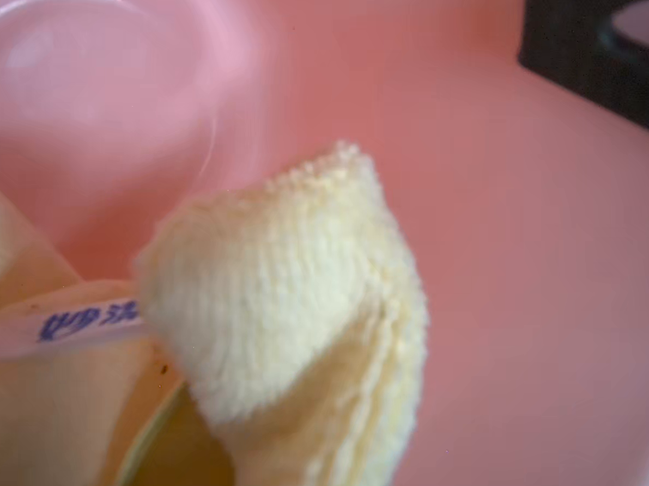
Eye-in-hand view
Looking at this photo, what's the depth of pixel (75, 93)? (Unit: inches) Approx. 4.9 in.
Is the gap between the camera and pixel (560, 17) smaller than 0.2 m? Yes.
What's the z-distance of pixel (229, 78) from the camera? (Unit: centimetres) Approx. 14.2 cm.
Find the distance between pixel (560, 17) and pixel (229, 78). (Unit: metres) Approx. 0.113 m.
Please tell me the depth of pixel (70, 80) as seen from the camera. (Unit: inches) Approx. 4.8 in.
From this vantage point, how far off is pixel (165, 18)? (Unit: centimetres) Approx. 12.4 cm.
